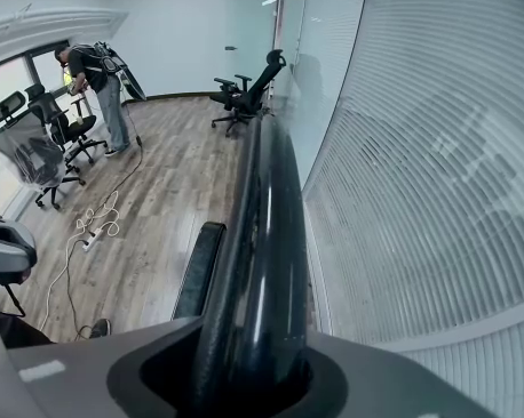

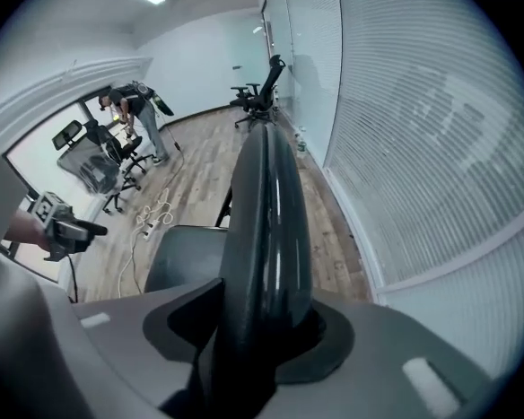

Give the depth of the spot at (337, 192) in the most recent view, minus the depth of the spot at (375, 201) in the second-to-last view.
418 mm.

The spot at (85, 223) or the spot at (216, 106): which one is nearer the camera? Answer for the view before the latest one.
The spot at (85, 223).

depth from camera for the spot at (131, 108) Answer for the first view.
3417 mm.

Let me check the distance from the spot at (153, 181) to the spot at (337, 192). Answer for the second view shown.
2258 mm.

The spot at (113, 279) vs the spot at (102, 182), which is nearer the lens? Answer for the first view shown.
The spot at (113, 279).

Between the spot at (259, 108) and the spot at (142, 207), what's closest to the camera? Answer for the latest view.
The spot at (142, 207).

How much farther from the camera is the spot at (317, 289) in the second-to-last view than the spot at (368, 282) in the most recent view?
330 mm.

